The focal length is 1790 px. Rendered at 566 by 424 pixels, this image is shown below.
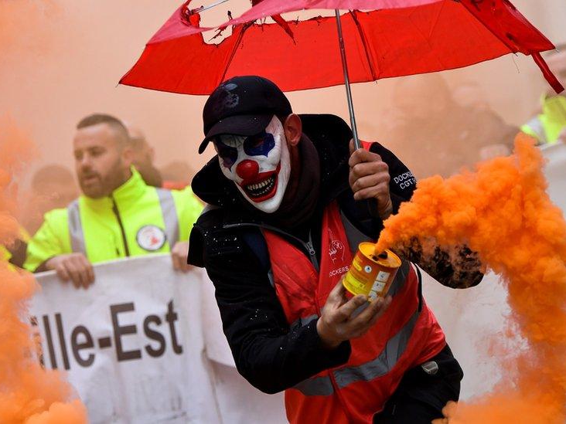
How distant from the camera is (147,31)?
1159 centimetres

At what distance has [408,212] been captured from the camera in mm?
4864

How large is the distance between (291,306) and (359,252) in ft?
2.66

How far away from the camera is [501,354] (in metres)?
5.46

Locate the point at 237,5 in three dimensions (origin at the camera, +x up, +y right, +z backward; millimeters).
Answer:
(1323, -290, -11497)

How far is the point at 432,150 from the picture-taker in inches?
463

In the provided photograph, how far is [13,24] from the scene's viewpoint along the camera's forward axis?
7070 mm

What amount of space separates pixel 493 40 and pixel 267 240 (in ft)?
4.22

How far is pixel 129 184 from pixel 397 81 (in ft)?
7.94

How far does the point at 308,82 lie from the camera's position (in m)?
6.92

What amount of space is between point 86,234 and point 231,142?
5064mm

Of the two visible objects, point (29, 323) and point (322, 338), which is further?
point (29, 323)

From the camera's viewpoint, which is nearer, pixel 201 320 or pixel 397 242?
pixel 397 242

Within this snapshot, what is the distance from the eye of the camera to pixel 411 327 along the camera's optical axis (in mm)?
5552

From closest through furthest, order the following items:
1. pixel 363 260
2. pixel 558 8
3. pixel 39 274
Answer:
pixel 363 260, pixel 39 274, pixel 558 8

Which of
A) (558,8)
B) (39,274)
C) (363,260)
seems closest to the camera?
(363,260)

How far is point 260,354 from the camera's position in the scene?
5.02 m

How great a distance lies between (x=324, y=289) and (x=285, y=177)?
38 cm

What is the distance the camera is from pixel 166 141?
11406 millimetres

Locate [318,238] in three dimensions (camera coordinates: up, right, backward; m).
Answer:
(-0.08, 0.11, -5.44)

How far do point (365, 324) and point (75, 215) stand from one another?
235 inches

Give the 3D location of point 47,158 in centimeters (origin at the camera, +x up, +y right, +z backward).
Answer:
(33, -145, -1107)

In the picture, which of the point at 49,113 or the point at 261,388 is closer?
the point at 261,388
